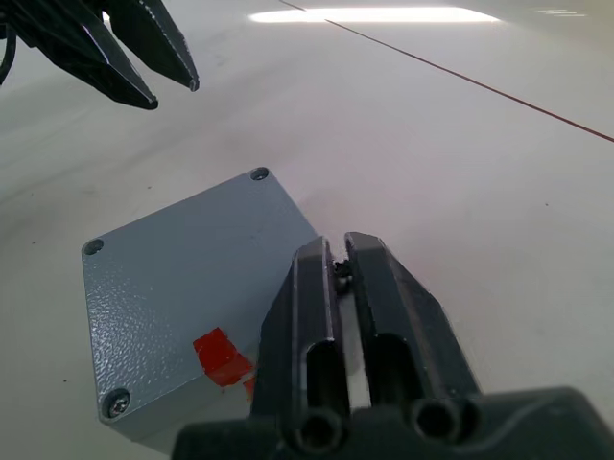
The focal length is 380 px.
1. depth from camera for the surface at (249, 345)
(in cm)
roughly 9.8 centimeters
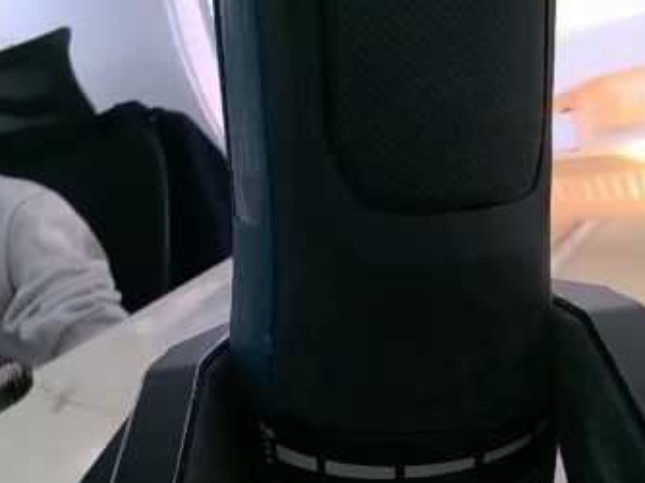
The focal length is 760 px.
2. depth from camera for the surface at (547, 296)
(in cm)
roughly 8.2 centimeters
